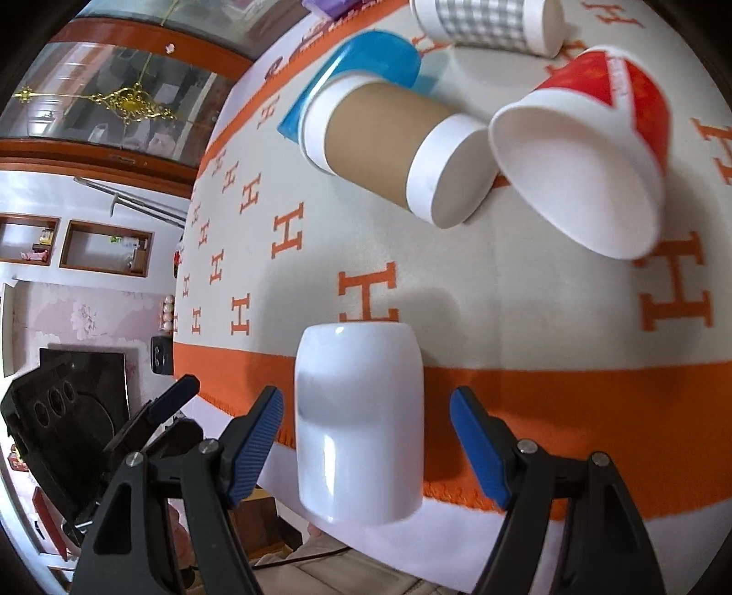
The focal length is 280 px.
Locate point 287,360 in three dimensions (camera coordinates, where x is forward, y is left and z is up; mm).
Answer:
(220, 65, -37)

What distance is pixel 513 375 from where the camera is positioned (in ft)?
0.374

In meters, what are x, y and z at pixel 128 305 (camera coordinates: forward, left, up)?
(1.168, 1.359, 0.053)

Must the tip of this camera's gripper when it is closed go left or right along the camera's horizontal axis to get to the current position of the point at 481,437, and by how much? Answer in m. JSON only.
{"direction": "right", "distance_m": 0.038}

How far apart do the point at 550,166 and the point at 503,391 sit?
0.327 feet

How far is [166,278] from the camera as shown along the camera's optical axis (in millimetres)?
1323

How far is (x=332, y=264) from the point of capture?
0.193 meters

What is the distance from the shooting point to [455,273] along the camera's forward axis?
0.447 ft

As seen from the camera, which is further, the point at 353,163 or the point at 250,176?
the point at 250,176

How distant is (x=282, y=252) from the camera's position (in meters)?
0.236

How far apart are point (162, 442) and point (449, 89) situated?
0.273 meters

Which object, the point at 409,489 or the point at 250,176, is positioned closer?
the point at 409,489

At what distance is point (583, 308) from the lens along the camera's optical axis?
9.5cm

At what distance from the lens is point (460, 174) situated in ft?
0.318

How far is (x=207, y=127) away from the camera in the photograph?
31.42 inches

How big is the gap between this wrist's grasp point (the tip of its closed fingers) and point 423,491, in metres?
0.072

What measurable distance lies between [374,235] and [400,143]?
7.9 centimetres

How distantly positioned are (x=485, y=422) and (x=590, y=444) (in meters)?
0.061

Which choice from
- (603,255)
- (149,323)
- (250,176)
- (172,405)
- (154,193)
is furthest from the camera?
(149,323)

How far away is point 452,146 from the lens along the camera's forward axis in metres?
0.084

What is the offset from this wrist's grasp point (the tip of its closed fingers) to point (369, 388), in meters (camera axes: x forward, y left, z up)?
(-0.023, 0.000, 0.008)

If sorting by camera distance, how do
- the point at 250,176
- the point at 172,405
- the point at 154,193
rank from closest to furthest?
the point at 172,405, the point at 250,176, the point at 154,193

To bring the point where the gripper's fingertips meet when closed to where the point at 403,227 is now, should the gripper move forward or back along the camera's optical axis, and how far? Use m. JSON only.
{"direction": "forward", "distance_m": 0.029}

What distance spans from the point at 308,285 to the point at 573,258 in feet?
0.577

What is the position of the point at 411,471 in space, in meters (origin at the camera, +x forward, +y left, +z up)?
(0.106, -0.019, -0.067)

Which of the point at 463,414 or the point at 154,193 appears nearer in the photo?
the point at 463,414
